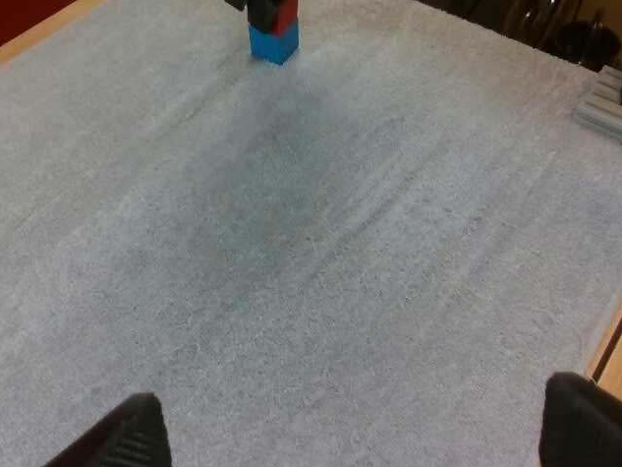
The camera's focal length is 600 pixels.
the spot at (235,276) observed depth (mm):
513
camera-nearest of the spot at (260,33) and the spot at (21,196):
spot at (21,196)
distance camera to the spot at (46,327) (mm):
489
